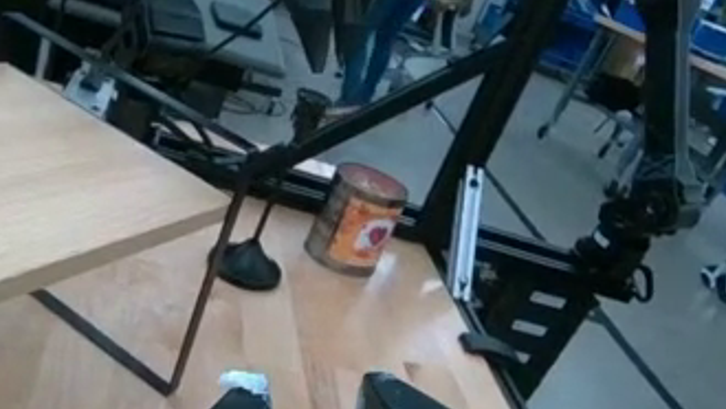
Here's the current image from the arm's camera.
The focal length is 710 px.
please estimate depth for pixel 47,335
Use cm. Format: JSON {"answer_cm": 44.1}
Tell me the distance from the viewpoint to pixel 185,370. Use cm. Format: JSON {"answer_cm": 47.1}
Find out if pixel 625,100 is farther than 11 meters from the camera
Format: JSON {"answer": false}
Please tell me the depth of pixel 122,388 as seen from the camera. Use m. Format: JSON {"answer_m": 0.428}
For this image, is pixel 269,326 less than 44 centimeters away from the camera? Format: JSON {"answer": false}
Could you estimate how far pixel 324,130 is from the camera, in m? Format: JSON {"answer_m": 0.764}
